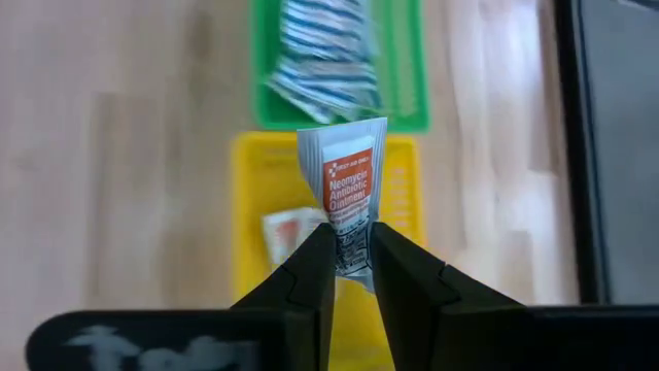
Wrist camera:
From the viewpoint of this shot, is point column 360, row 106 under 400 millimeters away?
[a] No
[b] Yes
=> b
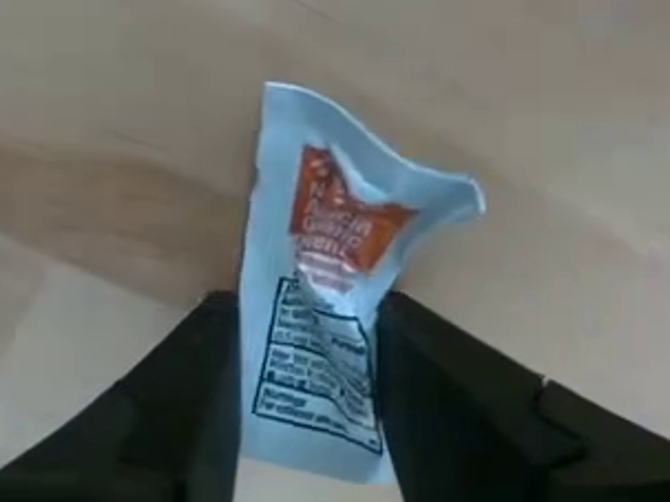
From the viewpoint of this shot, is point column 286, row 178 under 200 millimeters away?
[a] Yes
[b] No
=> a
